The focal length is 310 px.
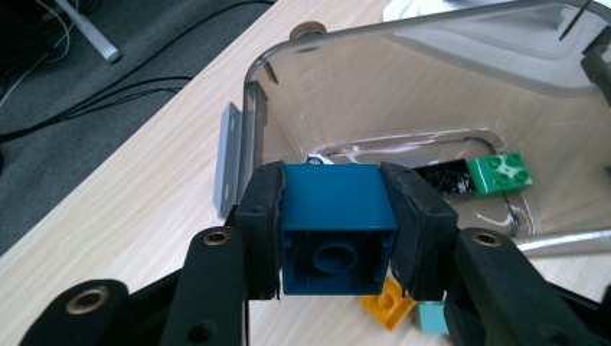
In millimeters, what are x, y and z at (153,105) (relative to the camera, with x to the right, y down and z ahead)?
(-642, -285, 1315)

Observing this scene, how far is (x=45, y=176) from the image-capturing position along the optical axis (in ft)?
4.155

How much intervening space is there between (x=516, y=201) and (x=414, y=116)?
125 mm

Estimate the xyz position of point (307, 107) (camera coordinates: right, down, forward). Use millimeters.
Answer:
(2, -61, 289)

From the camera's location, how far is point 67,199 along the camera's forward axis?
1.226ft

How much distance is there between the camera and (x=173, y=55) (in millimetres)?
1433

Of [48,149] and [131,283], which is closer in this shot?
[131,283]

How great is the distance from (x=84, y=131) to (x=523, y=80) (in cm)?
155.2

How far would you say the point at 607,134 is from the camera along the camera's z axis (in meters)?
0.288

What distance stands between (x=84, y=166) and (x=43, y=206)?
0.206 metres

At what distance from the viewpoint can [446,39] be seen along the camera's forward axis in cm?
22.6

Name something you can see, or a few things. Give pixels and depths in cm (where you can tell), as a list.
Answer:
- blue brick [332, 224]: 8.3 cm
- bin [433, 87]
- green brick [502, 173]: 26.4 cm

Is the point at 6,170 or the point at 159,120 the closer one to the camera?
the point at 159,120

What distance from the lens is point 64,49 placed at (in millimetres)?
1609

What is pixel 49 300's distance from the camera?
1.055 feet

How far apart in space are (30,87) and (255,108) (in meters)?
1.903

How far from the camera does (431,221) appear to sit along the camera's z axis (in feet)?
0.233

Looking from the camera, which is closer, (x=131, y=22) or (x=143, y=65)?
(x=143, y=65)
